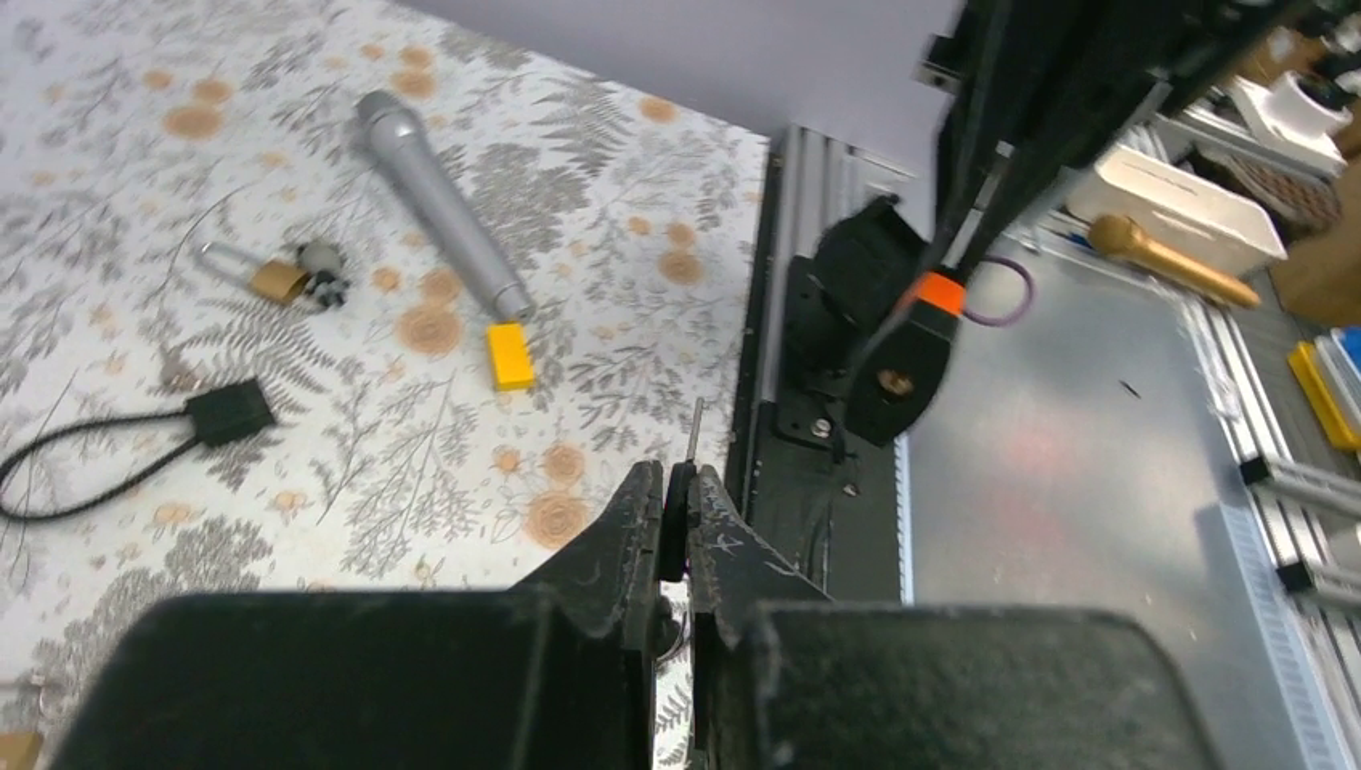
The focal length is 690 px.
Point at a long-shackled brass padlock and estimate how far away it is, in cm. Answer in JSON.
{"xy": [276, 279], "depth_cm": 47.5}
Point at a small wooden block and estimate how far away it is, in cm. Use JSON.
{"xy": [512, 368], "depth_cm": 49.2}
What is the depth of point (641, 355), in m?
0.55
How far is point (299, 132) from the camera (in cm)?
56.6
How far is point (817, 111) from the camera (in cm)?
76.2
